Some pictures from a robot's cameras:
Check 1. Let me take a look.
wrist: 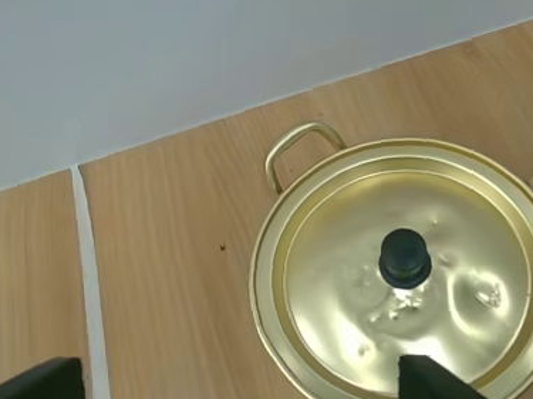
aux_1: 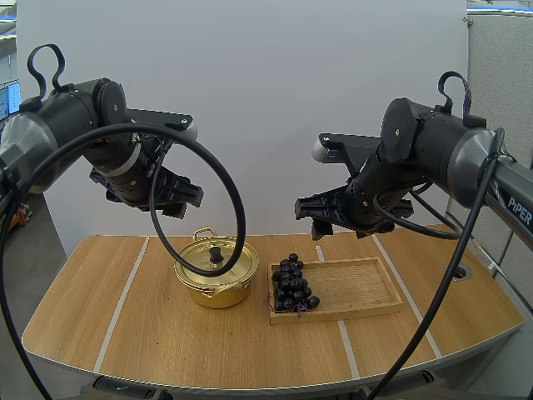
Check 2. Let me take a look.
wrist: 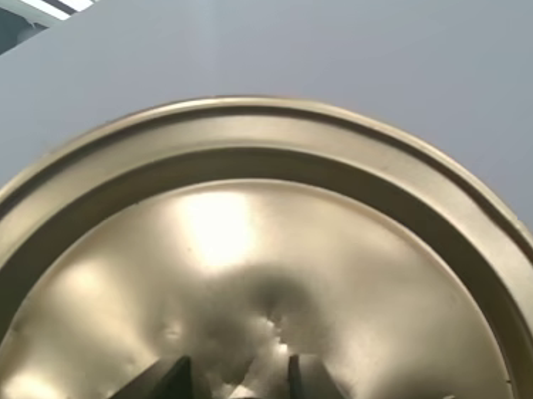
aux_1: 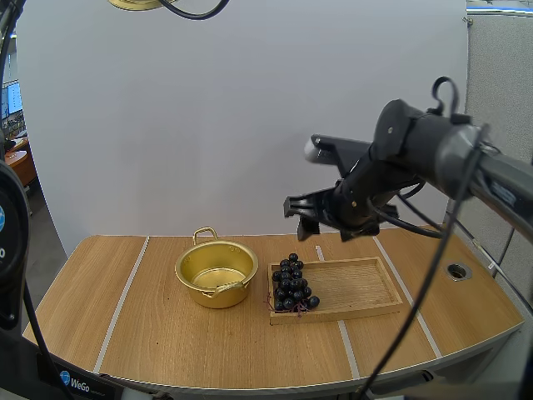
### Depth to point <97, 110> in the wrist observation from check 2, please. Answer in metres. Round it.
roughly 0.26 m

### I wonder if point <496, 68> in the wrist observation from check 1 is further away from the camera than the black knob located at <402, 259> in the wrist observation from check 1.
yes

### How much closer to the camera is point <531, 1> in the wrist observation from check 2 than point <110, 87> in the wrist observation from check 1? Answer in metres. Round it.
0.16 m

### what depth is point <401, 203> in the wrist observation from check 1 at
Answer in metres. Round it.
roughly 0.32 m

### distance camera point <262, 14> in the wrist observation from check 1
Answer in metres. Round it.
roughly 0.39 m

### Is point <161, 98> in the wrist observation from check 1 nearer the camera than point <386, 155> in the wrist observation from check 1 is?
no

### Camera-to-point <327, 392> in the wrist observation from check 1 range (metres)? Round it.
roughly 0.28 m

